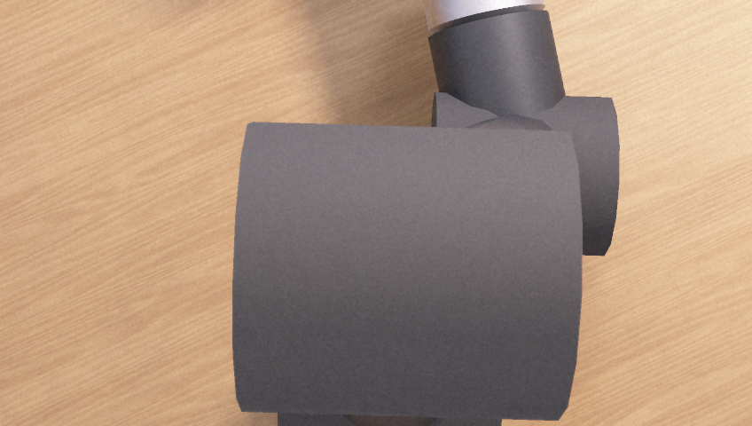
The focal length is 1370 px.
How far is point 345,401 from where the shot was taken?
0.331 m

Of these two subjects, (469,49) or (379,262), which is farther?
(469,49)

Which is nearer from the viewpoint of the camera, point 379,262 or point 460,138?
point 379,262

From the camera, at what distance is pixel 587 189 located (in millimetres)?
599

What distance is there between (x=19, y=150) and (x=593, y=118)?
0.960 ft

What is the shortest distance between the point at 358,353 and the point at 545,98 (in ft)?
1.033

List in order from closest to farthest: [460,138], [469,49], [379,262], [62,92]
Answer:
[379,262] → [460,138] → [469,49] → [62,92]

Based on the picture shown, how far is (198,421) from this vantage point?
2.236 feet

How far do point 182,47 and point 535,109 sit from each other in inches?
7.90

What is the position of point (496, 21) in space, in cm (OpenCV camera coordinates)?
(5.3, -8.5, 60.6)

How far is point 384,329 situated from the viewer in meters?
0.316

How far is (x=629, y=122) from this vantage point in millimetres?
703

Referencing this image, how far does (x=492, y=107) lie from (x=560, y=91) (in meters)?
0.036

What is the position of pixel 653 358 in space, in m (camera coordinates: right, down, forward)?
(0.139, 0.073, 0.687)

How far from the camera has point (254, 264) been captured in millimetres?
314

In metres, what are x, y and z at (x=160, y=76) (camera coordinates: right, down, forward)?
(-0.111, -0.070, 0.704)

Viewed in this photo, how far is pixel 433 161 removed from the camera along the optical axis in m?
0.325

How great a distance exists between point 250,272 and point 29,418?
0.404m

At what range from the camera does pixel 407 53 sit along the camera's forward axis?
0.707 m

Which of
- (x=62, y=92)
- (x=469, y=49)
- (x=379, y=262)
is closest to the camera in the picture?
(x=379, y=262)

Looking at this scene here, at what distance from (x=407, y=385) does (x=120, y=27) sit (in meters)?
0.429

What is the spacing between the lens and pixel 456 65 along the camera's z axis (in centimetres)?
61.5
